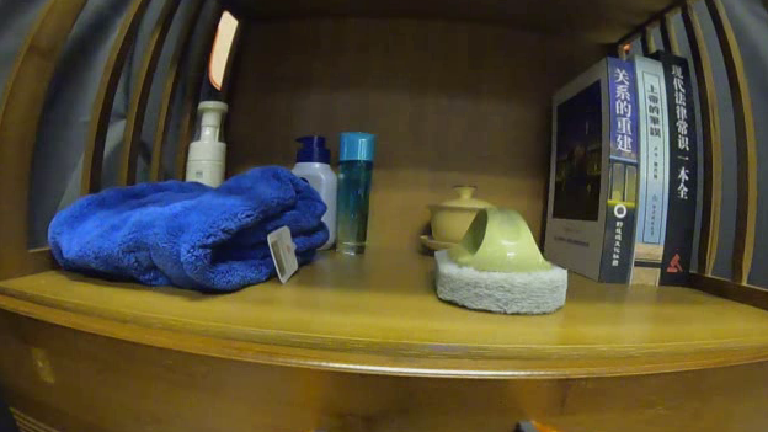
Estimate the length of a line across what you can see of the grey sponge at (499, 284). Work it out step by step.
Real span ≈ 7.5 cm
Edge pixels: (435, 276), (565, 294)
Apparent span = √((565 - 435)² + (294 - 276)²) = 131 px
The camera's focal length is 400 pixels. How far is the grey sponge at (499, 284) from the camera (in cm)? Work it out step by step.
Distance from the camera = focal length · real span / apparent span = 400 · 7.5 / 131 = 22.9 cm
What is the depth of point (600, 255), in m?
0.346
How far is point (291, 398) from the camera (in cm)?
14.3
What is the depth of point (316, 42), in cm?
47.2
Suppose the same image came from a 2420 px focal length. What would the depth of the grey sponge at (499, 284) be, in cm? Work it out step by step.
Distance from the camera = focal length · real span / apparent span = 2420 · 7.5 / 131 = 138.5 cm
